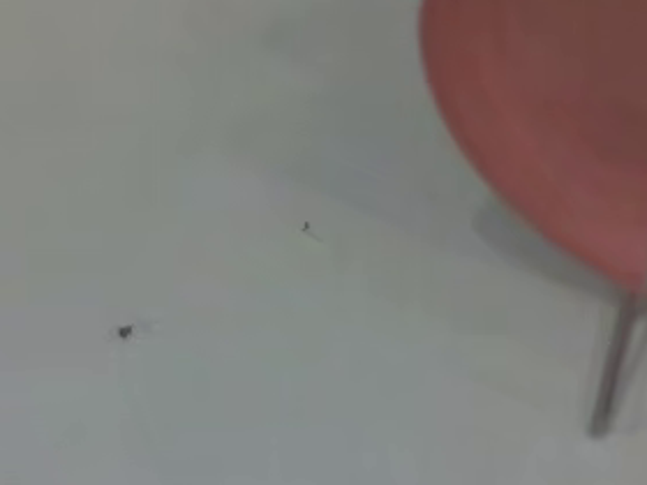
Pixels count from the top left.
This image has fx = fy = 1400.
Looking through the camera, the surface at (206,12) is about fifty centimetres away.
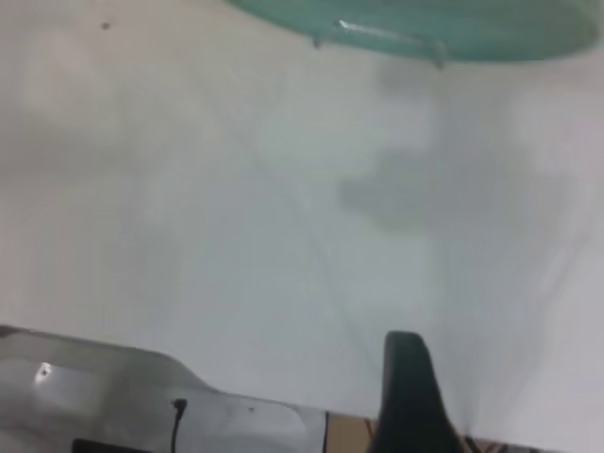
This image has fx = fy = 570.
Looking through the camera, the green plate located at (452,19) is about thirty-eight centimetres away.
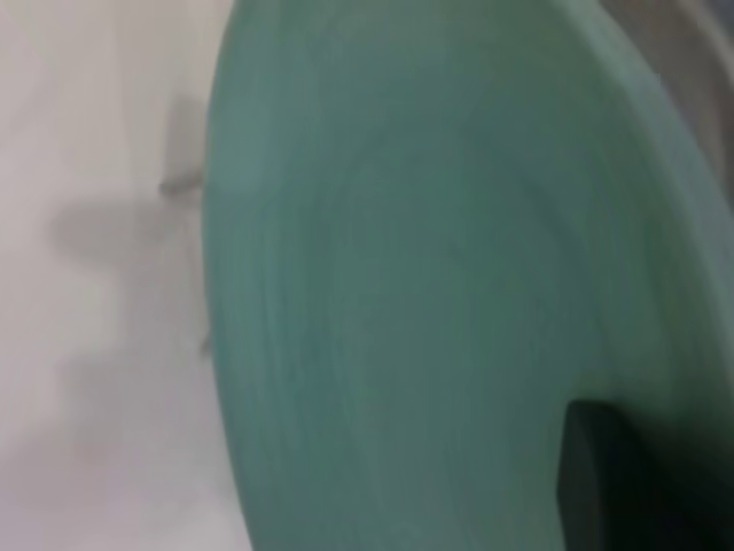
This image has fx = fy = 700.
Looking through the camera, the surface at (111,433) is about thirty-seven centimetres away.
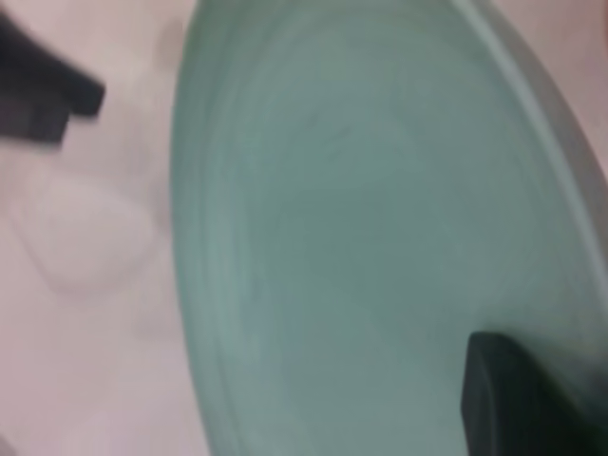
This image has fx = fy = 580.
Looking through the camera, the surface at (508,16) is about thirty-one centimetres away.
